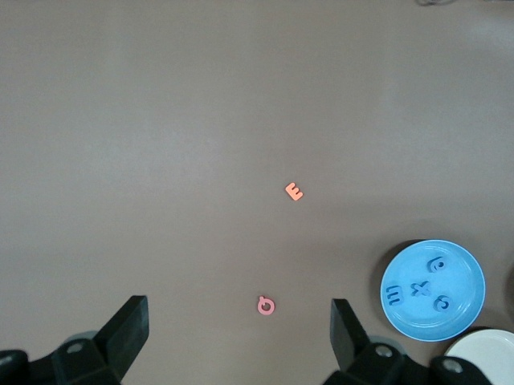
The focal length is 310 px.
Input: Hey, how wide's the blue plate located at (467,281), in centimeters? Reply in plain English.
Output: 19.7 centimeters wide.
Input: Based on this photo, what's the distance between the blue plate located at (467,281) and the blue letters located at (419,289), in centimeters? Reply in plain English.
Output: I get 9.2 centimeters.
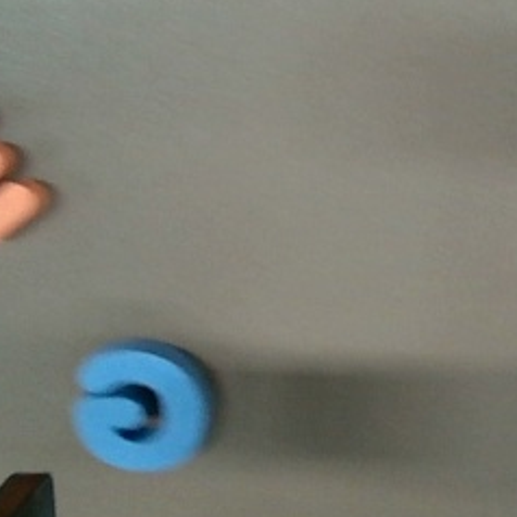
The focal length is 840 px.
Input: Hey, how wide's the blue letter located at (144,405), in centimeters? Reply in plain English.
Output: 3.4 centimeters wide.
